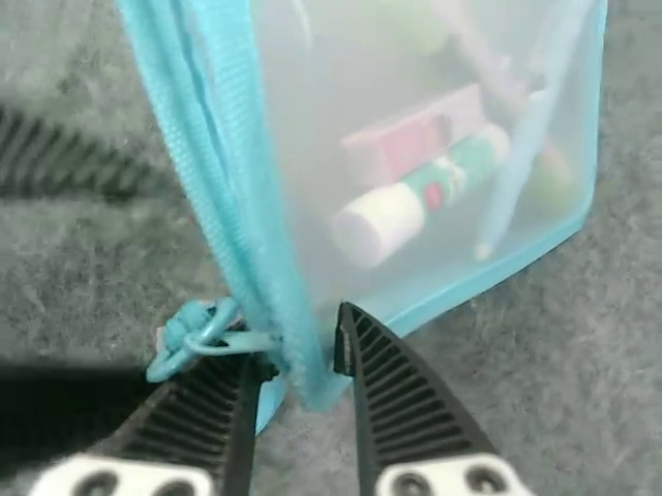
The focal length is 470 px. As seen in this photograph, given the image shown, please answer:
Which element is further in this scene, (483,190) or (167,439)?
(483,190)

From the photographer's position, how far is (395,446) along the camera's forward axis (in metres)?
0.084

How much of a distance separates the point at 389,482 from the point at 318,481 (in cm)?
14.5

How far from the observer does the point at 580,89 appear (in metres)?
0.250

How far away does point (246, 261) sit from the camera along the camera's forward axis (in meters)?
0.109

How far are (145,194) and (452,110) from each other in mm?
136

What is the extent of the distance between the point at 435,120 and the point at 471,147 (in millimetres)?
22

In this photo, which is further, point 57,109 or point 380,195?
point 57,109

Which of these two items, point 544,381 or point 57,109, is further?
point 544,381

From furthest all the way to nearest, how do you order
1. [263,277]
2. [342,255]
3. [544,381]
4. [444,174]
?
1. [544,381]
2. [444,174]
3. [342,255]
4. [263,277]

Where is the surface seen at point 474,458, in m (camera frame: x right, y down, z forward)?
(0.022, 0.035, 0.079)

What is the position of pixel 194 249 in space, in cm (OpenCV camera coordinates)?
(-6.4, 0.1, 20.6)

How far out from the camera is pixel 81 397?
0.365 feet

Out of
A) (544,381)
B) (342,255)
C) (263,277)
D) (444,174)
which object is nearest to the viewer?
(263,277)

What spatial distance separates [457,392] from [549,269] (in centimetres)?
7.8

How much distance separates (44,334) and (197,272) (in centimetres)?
6.4

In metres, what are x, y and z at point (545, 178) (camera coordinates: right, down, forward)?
(0.101, -0.035, 0.230)

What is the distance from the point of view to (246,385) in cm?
10.2

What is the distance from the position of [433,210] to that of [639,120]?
15.3cm

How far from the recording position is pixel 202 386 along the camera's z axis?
0.317 ft

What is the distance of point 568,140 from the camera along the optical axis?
0.790 feet

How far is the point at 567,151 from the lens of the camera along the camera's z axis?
0.784ft

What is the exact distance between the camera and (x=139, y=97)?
8.23 inches
